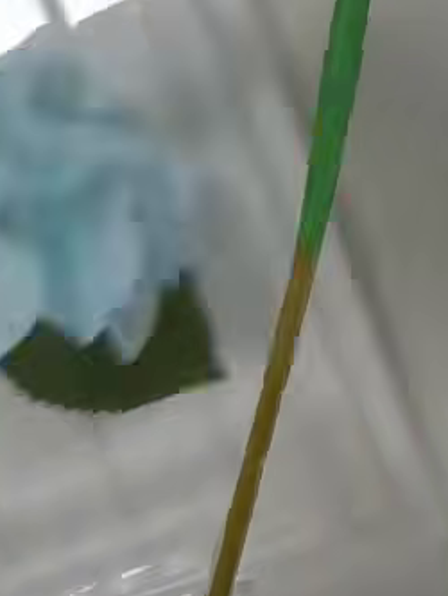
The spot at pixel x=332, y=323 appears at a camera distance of 30.7 centimetres.
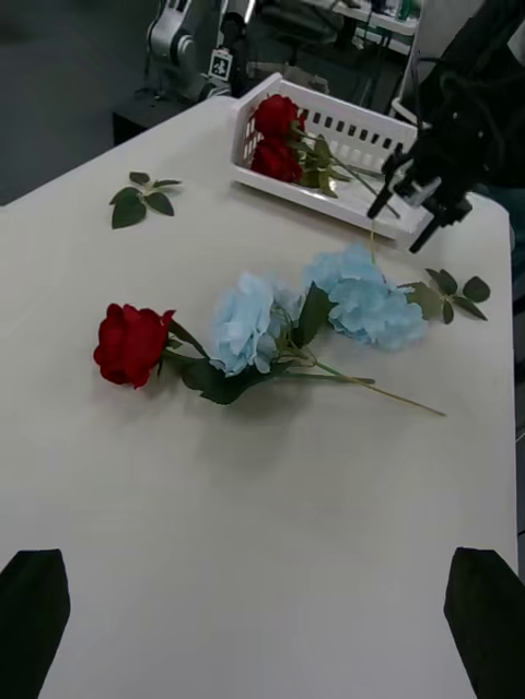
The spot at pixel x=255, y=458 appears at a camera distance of 41.6 centimetres.
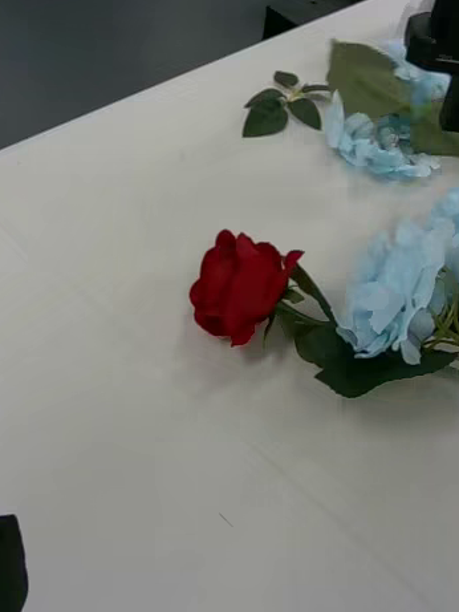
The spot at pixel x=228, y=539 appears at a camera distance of 32.5 centimetres.
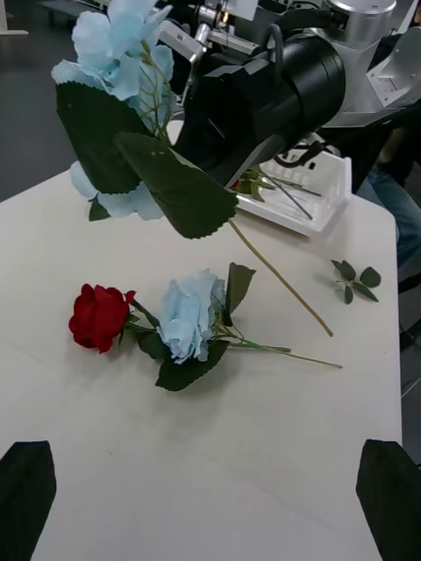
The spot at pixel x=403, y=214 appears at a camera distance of 150.6 centimetres.
